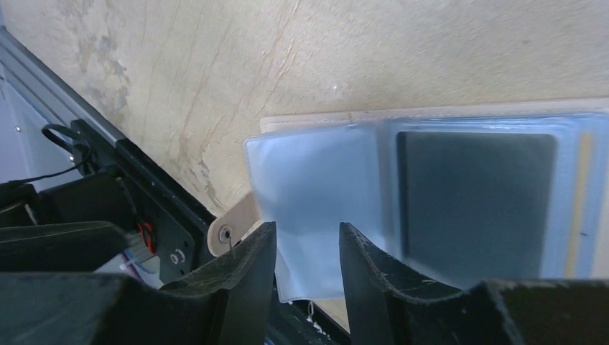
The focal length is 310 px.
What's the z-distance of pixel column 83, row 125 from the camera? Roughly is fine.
0.32 m.
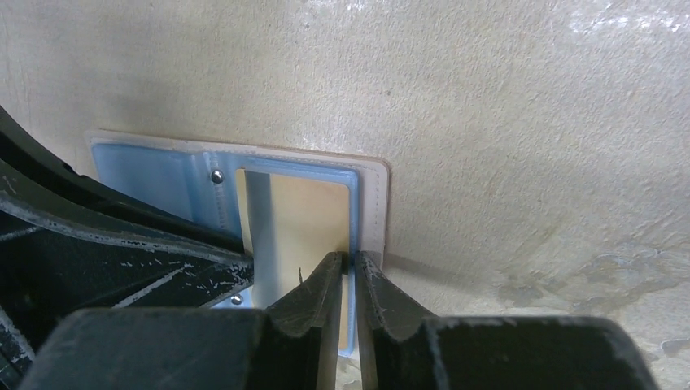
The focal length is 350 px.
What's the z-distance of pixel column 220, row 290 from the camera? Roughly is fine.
0.16 m.
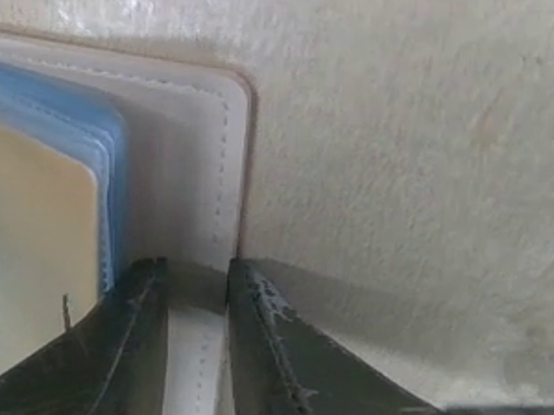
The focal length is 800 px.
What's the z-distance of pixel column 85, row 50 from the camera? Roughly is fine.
0.14 m.
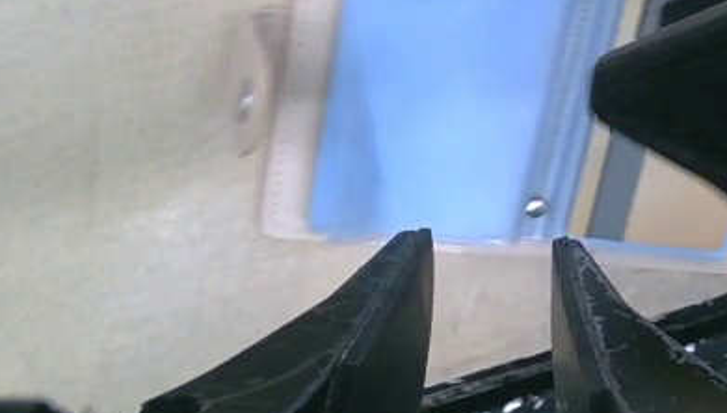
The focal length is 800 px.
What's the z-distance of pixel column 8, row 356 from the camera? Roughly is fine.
0.24 m.
